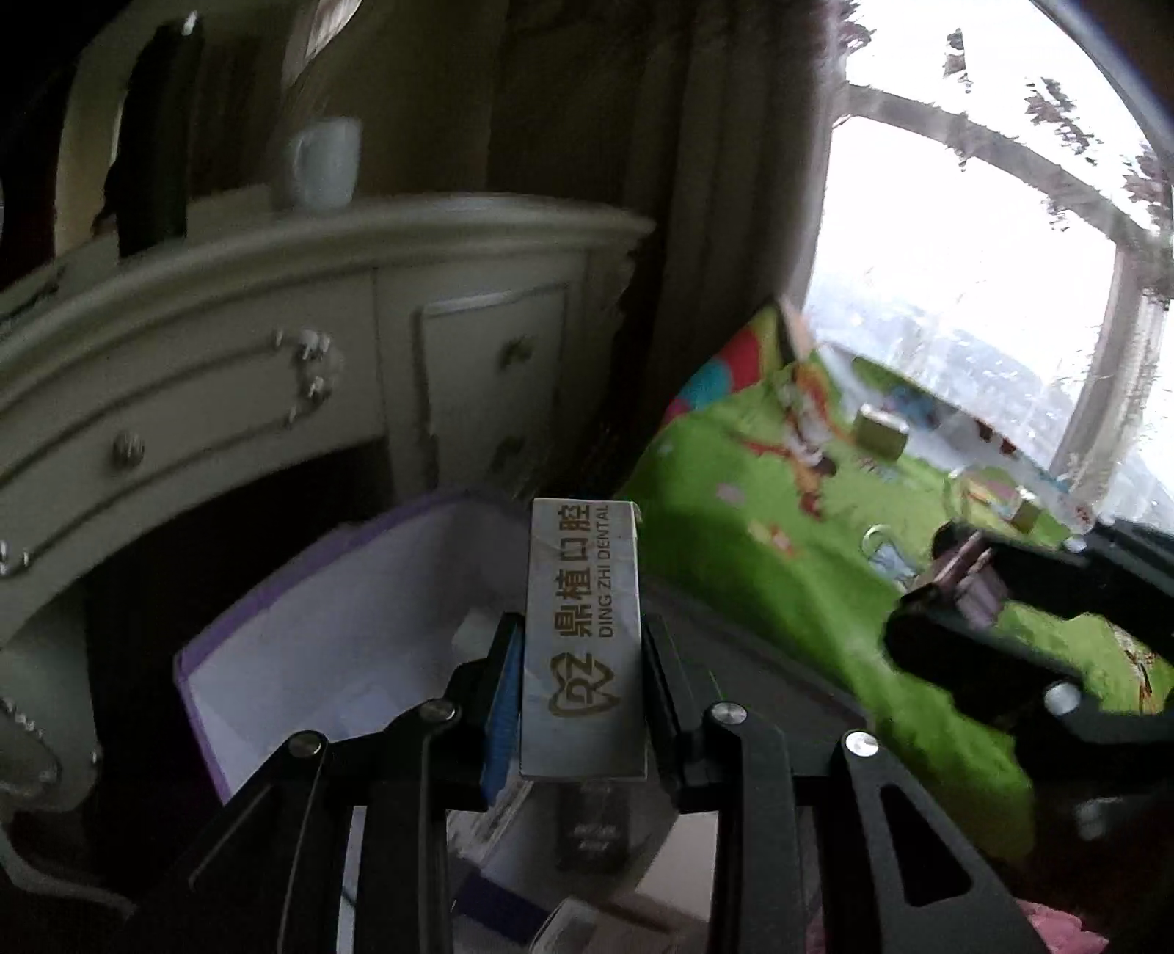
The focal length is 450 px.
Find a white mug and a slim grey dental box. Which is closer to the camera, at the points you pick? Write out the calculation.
White mug: pixel (323, 165), depth ≈ 25.2 cm
Slim grey dental box: pixel (582, 638), depth ≈ 11.2 cm
Comparison: 11.2 < 25.2
Closer: slim grey dental box
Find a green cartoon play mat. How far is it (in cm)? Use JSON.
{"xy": [808, 572], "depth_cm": 26.5}
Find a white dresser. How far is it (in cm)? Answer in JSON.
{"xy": [293, 352], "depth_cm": 28.5}
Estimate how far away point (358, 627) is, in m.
0.279
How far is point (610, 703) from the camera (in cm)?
10.3
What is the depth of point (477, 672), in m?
0.098
